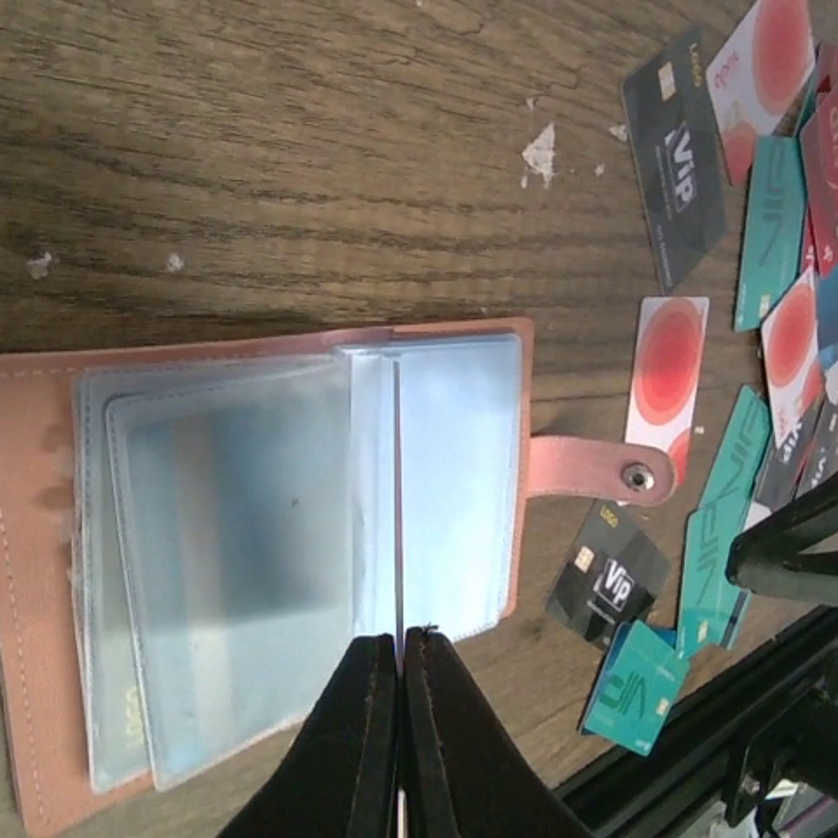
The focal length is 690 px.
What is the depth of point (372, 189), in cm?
17.2
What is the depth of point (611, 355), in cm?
25.7
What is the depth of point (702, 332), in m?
0.298
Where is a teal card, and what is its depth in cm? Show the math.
Position in the image: (767, 269)
Opposite edges: (763, 318), (785, 136)
Size in the image = sqrt((785 - 763)**2 + (318 - 136)**2) = 183 px
True size ~ 8.2 cm
Depth = focal length * true size / size in the image = 690 * 8.2 / 183 = 30.9 cm
